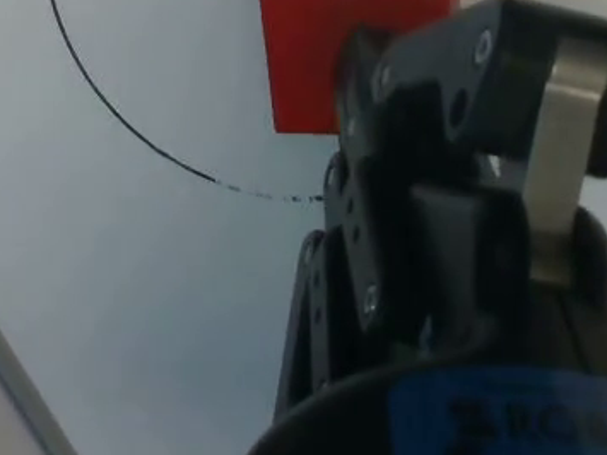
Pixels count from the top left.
- proximity winner the surface at (592, 189) vs the surface at (17, 320): The surface at (592, 189)
- more distant: the surface at (115, 65) or the surface at (301, 50): The surface at (115, 65)
- camera range to the surface at (241, 171): 362 mm
